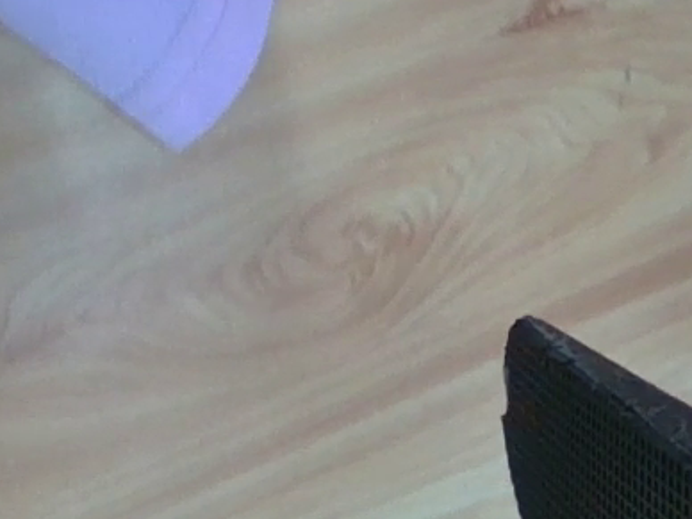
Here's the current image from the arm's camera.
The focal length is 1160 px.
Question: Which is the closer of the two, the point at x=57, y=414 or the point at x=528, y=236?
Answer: the point at x=57, y=414

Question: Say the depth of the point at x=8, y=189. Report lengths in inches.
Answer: 7.9 inches

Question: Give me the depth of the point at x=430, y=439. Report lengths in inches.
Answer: 11.0 inches

